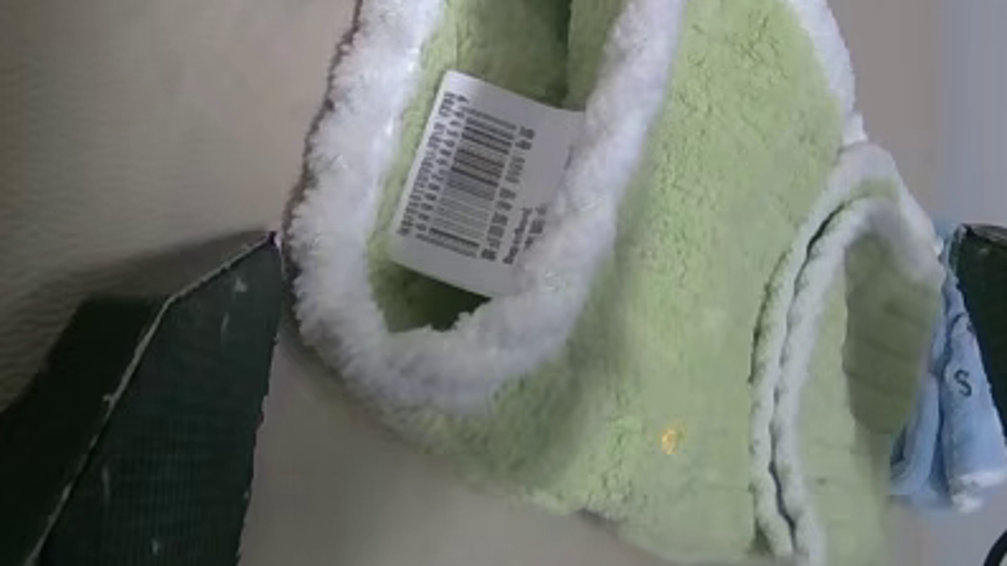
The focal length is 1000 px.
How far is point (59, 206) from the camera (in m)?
0.080
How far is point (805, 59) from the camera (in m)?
0.181
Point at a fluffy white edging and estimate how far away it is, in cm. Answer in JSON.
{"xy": [427, 366], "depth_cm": 10.1}
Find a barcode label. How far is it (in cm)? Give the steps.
Position in the image: (493, 151)
Edges: (448, 280), (513, 95)
Size in pixels = sqrt((513 - 448)^2 + (280 - 95)^2) = 196 px
Real size: about 2.3 cm
Depth = focal length * real size / size in pixels = 1000 * 2.3 / 196 = 11.7 cm
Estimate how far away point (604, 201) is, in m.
0.113
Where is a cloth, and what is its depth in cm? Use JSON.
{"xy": [691, 374], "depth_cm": 15.7}
